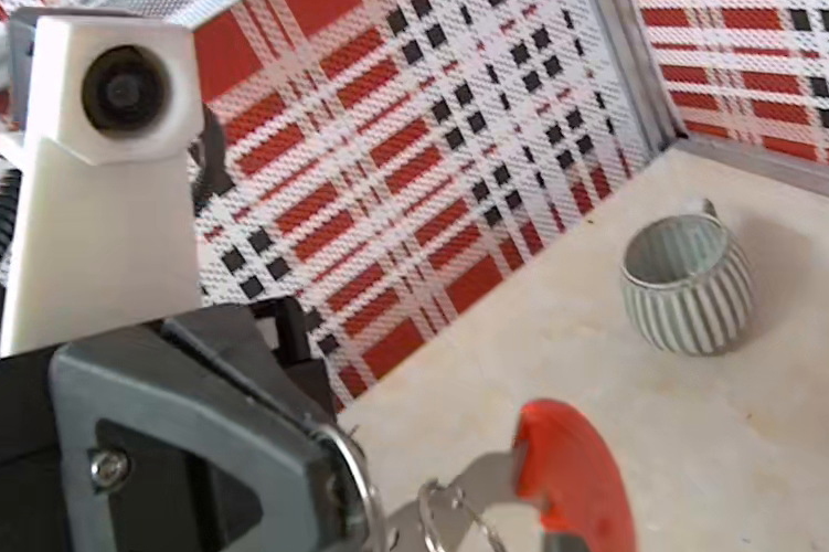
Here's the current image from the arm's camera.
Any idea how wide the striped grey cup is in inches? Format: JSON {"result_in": 3.8}
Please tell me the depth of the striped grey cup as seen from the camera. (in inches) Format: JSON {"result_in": 22.0}
